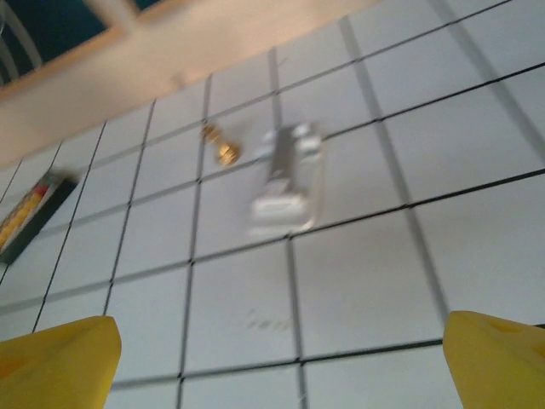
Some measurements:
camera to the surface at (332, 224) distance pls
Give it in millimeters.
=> 281
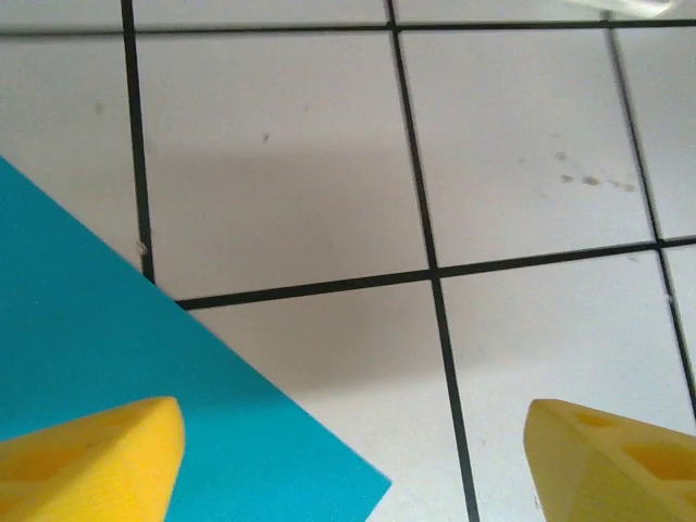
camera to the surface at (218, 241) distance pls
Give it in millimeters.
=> 148
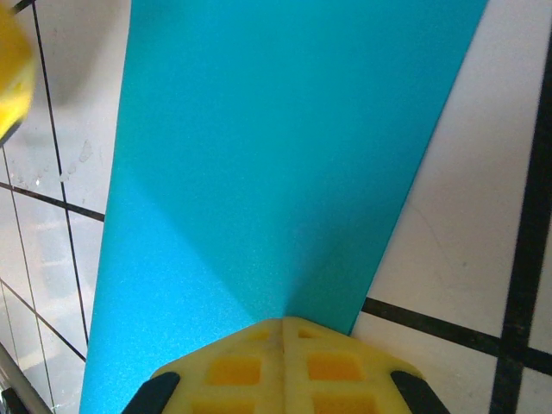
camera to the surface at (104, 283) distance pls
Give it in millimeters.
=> 163
